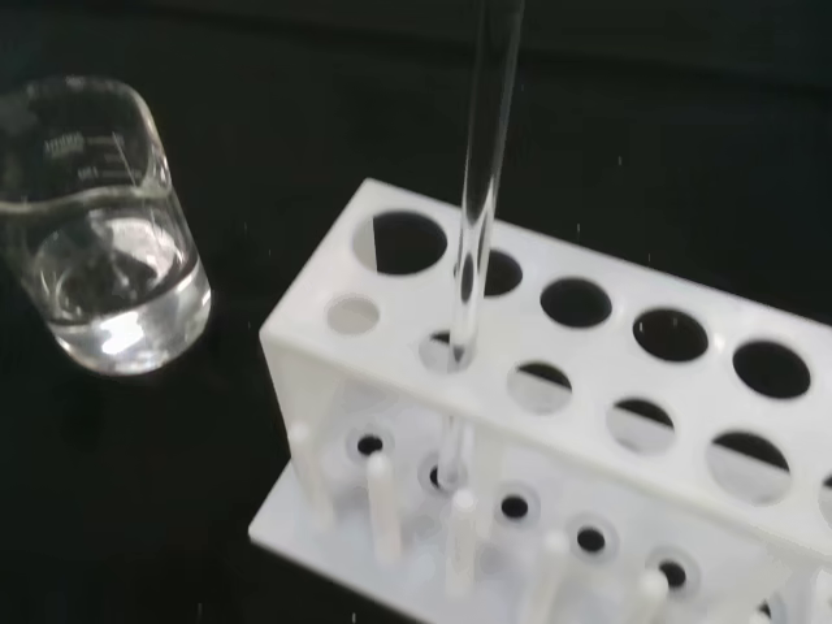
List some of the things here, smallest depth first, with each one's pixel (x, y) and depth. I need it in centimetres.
1. white test tube rack: [627, 601]; 22.1 cm
2. glass beaker: [94, 229]; 26.8 cm

